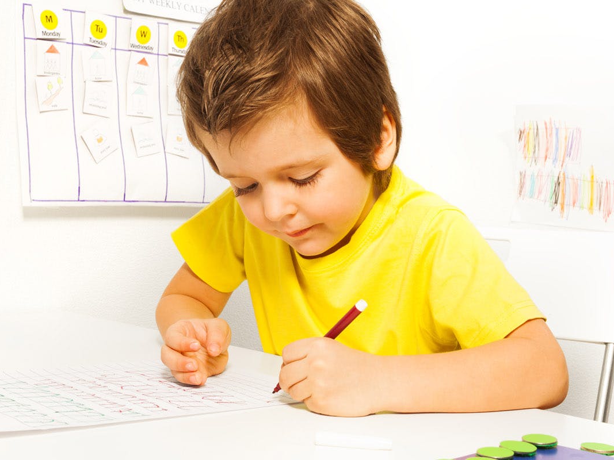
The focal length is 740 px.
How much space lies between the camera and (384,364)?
2.18ft

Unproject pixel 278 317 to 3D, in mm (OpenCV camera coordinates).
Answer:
(-39, 119, 1009)

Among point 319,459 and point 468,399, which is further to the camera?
point 468,399

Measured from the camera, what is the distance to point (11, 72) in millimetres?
1092

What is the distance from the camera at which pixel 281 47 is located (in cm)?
77

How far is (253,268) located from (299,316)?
0.12 m

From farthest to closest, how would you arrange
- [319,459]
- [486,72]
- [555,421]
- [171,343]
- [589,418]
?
[486,72], [589,418], [171,343], [555,421], [319,459]

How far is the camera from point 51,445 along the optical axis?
1.68 ft

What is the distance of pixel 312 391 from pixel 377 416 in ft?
0.20

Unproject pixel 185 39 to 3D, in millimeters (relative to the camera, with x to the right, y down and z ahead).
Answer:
(-207, -325, 1273)

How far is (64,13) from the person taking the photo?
44.4 inches

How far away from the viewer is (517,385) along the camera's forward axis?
27.1 inches

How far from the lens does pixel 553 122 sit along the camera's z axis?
1238 millimetres

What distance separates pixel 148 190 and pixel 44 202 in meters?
0.18

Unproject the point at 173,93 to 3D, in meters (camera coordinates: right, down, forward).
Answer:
(-0.23, -0.23, 1.27)

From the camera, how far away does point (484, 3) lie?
1364 millimetres

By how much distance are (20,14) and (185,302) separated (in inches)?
19.3

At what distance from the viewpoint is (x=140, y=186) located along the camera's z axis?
1.23 meters

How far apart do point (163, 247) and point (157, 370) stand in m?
0.53

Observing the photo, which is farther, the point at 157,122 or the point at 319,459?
the point at 157,122

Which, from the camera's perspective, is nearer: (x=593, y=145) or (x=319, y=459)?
(x=319, y=459)

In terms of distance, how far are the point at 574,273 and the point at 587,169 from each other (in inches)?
12.6

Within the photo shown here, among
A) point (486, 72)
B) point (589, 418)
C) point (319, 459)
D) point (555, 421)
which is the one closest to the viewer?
point (319, 459)
